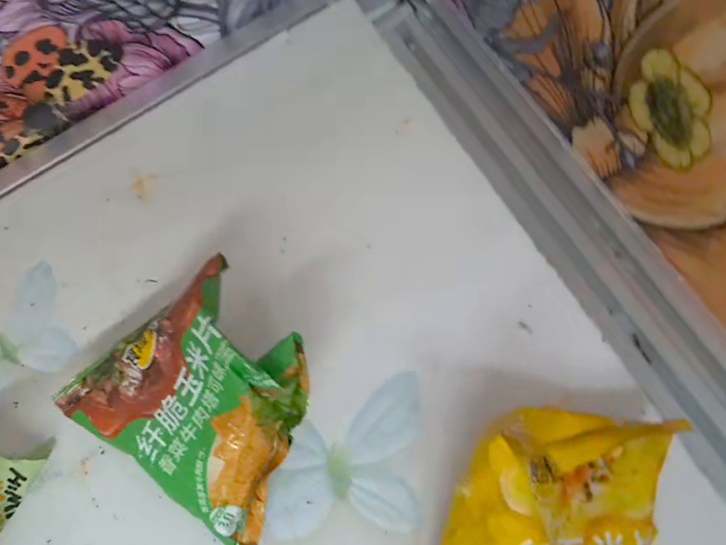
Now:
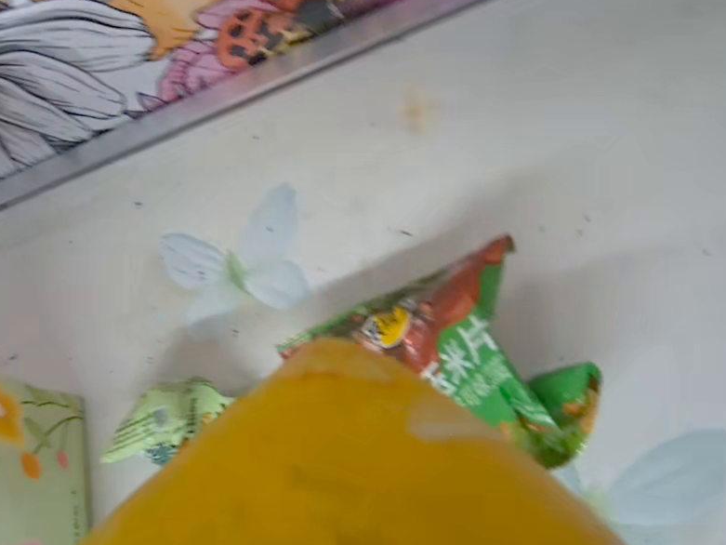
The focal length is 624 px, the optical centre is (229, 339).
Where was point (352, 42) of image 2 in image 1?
[81, 139]
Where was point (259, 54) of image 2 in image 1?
[0, 159]
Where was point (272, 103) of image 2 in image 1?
[17, 198]
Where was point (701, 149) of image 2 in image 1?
[348, 173]
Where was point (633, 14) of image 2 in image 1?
[283, 88]
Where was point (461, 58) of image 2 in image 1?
[169, 136]
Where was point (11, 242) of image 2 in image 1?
out of view
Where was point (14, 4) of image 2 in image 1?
out of view
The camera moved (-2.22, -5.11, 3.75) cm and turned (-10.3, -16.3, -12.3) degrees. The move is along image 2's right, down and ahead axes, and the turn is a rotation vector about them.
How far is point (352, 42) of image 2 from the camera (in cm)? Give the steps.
Match in image 1: (81, 139)
Lens distortion: small, but non-square pixels can throw off triangulation
Depth by eye ≈ 42.6 cm
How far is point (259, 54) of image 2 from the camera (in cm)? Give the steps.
Match in image 1: (0, 159)
Lens distortion: small, but non-square pixels can throw off triangulation
Depth by eye ≈ 46.5 cm
